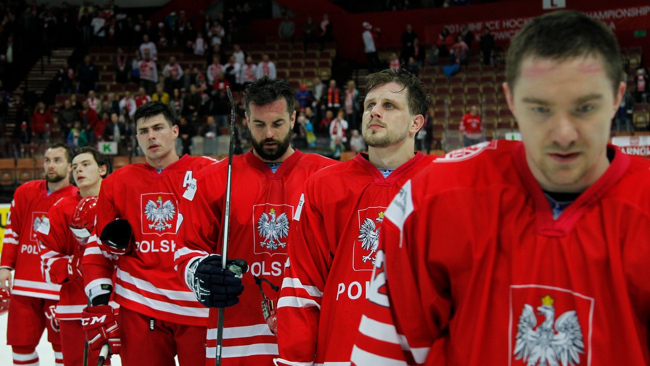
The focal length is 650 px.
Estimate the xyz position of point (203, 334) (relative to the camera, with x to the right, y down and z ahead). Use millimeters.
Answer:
(-622, 778, 3352)

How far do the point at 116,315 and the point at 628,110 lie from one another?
32.9 feet

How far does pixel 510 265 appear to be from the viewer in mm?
1233

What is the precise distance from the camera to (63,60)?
1798 cm

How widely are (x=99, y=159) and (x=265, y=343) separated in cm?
223

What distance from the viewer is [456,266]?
127 cm

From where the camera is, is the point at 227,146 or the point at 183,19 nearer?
the point at 227,146

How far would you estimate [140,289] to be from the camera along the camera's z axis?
3.42 meters

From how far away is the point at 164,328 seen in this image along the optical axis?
3404 mm

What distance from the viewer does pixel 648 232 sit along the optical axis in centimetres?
115

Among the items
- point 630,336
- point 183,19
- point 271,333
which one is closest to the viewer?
point 630,336

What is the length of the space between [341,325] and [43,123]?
1332 cm

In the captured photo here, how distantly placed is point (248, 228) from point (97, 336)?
1.03 meters

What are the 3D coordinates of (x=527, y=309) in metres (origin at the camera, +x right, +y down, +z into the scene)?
(0.37, 0.23, 1.20)

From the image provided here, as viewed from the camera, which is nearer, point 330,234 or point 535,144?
point 535,144

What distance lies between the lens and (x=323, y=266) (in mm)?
2311

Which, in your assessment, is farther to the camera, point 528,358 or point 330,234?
point 330,234

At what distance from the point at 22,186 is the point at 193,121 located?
26.0ft

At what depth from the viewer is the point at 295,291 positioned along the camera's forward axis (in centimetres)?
223

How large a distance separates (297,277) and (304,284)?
35 millimetres

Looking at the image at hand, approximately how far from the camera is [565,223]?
47.7 inches

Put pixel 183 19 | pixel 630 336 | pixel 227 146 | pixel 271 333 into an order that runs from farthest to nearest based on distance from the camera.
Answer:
pixel 183 19
pixel 227 146
pixel 271 333
pixel 630 336

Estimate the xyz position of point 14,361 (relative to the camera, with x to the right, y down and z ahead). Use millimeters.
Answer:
(-2293, 1318, 4812)
